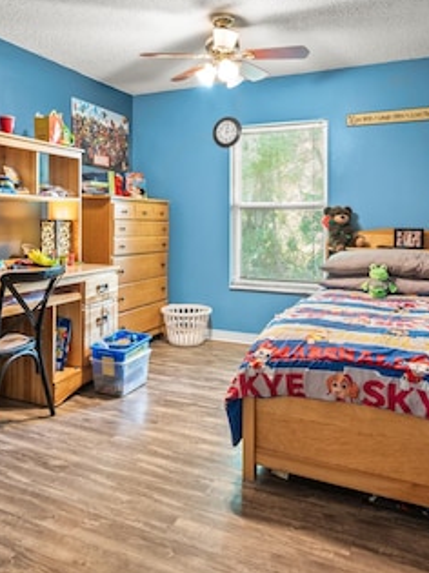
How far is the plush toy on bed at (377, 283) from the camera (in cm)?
345.5
